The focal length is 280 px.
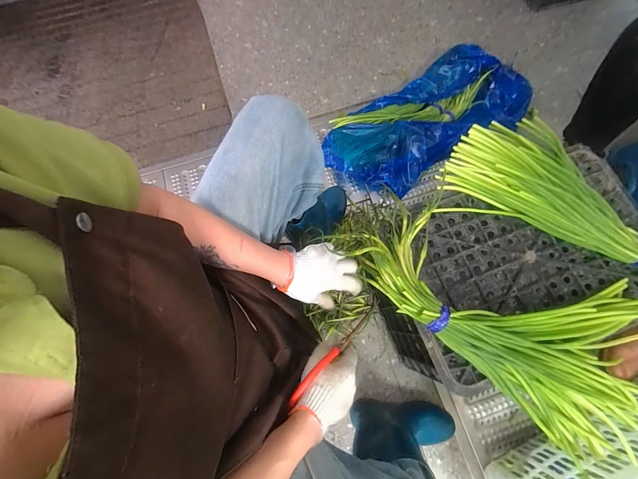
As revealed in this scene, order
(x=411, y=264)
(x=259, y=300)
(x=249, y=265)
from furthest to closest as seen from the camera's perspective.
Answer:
(x=411, y=264) → (x=259, y=300) → (x=249, y=265)

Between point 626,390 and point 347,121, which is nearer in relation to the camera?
point 626,390

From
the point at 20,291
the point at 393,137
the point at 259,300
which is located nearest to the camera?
the point at 20,291

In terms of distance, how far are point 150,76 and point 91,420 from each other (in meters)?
1.389

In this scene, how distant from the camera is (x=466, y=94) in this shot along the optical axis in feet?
2.876

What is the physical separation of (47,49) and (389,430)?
2.053 m

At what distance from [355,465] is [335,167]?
2.355 ft

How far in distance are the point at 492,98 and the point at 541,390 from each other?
0.789 m

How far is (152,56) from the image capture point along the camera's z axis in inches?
47.49

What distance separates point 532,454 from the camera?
1.967 feet

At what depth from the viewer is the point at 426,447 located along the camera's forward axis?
26.44 inches

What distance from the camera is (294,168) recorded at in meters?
0.452

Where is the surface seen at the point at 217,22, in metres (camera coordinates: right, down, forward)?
(-0.394, -0.841, 1.099)

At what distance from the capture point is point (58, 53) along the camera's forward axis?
1347 mm

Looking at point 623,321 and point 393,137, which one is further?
point 393,137

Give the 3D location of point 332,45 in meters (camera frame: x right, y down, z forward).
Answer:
(0.050, -0.704, 1.031)

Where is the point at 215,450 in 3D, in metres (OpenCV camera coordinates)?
(-0.080, 0.164, 0.220)

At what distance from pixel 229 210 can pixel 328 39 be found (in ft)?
3.113

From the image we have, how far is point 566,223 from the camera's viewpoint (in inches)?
19.94

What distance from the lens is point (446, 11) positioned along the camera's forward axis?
1.048 metres

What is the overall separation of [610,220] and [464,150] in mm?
271

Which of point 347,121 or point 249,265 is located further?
point 347,121

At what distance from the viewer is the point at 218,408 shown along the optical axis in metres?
0.231
